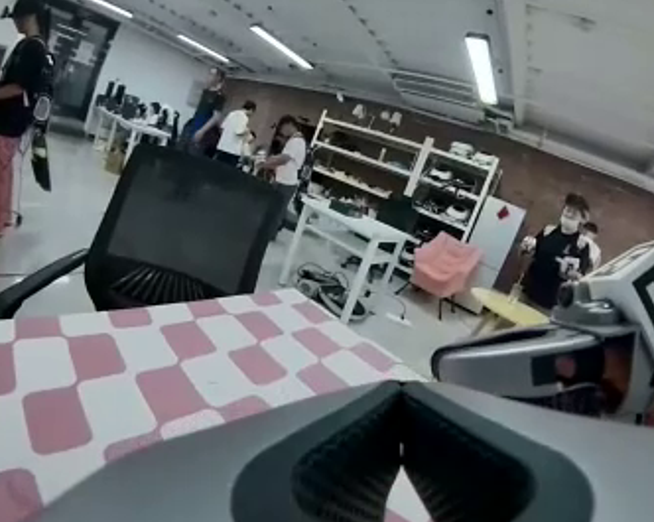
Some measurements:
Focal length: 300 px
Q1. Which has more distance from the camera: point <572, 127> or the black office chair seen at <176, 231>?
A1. point <572, 127>

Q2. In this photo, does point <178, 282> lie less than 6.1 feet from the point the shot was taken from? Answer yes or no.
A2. yes

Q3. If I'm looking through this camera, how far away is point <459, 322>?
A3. 10.4 feet

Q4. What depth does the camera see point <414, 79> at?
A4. 12.0 feet

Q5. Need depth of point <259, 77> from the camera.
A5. 17.1 feet

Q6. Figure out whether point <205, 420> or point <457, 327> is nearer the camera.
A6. point <205, 420>

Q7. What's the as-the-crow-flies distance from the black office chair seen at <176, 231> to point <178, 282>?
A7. 0.5 feet

